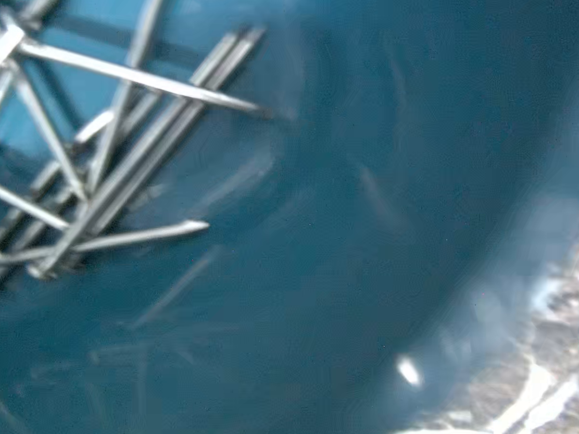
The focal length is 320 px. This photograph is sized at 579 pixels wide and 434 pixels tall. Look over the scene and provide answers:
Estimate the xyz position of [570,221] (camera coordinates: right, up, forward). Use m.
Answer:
(0.074, -0.001, 0.096)

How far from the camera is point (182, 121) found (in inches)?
3.04

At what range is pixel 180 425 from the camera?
7.2 cm

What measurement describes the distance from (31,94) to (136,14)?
3.2cm

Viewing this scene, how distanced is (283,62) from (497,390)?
0.105 m

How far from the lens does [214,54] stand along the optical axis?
74mm

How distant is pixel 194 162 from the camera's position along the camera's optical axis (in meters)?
0.082

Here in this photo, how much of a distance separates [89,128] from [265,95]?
0.148 ft

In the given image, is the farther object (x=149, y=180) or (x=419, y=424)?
(x=419, y=424)

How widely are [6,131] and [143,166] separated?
1.42 inches

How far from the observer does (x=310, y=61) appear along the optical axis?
79 mm

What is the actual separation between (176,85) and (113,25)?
20mm

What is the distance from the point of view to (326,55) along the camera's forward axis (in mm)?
80

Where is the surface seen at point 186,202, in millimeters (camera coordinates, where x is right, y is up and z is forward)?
(-28, 4, 84)

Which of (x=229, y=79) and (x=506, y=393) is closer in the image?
(x=229, y=79)

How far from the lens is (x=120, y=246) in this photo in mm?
85

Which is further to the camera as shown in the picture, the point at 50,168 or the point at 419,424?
the point at 419,424

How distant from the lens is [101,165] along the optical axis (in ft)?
0.250

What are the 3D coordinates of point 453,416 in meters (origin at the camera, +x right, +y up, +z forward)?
(0.047, -0.055, 0.105)

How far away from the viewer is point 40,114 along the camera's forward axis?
0.072 meters
